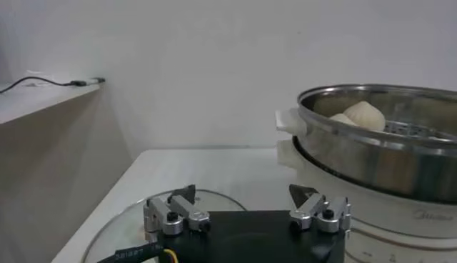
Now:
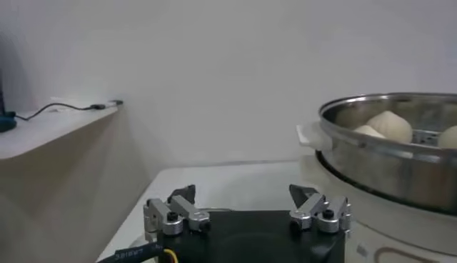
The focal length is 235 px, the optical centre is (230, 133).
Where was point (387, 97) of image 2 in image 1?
[363, 88]
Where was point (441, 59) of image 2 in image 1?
[419, 55]
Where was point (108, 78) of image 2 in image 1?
[90, 54]
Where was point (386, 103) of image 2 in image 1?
[362, 94]
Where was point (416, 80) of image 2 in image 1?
[395, 74]
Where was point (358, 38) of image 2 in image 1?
[343, 29]
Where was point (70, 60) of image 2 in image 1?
[48, 32]
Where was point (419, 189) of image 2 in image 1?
[381, 174]
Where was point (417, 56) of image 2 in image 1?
[397, 50]
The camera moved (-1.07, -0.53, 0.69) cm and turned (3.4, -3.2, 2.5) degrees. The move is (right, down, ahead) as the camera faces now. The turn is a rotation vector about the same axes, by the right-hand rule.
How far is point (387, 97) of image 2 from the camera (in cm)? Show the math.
Match in image 1: (363, 88)
Lens distortion: small
Corrected for the turn = (363, 88) rotated by (-3.4, 3.2, -2.5) degrees = (378, 95)
Parallax in x = 378 - 387 = -9 px, too small to triangulate
Depth: about 44.9 cm
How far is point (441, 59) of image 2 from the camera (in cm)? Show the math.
Match in image 1: (419, 55)
Lens distortion: small
Corrected for the turn = (419, 55) rotated by (-3.4, 3.2, -2.5) degrees = (434, 58)
Parallax in x = 434 - 441 = -7 px, too small to triangulate
Depth: about 58.1 cm
